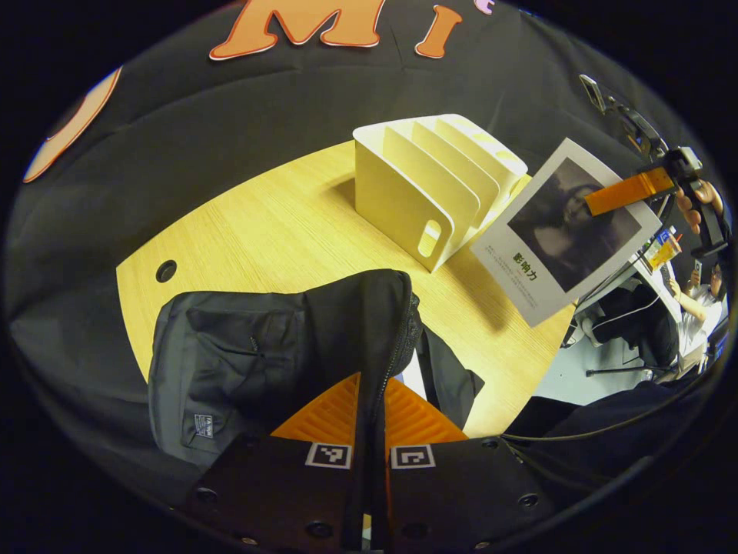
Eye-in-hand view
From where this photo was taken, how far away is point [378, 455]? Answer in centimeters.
6.6 centimeters.
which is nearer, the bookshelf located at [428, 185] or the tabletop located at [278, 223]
The bookshelf.
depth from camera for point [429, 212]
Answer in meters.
0.323 meters.
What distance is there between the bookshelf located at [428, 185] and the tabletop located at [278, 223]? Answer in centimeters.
29.7 centimeters.
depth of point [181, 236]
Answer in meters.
0.429 meters.
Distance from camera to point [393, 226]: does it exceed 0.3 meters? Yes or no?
Yes.
